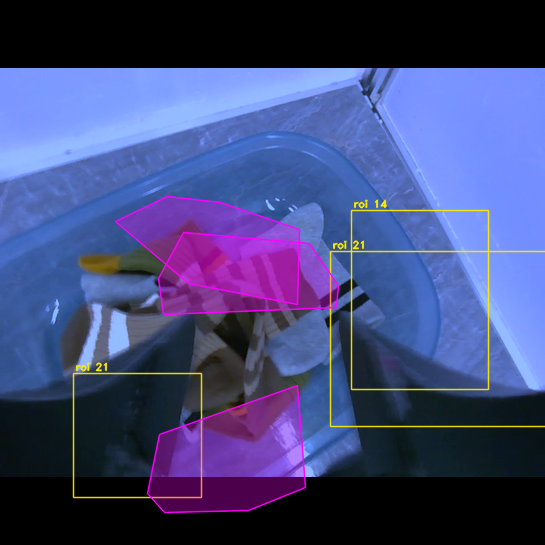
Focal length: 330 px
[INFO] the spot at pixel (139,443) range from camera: 83mm.
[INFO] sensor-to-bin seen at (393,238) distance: 304mm.
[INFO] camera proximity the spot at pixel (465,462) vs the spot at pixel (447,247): The spot at pixel (465,462).
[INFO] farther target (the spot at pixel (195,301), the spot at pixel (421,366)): The spot at pixel (195,301).
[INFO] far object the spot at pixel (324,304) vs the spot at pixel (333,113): The spot at pixel (333,113).
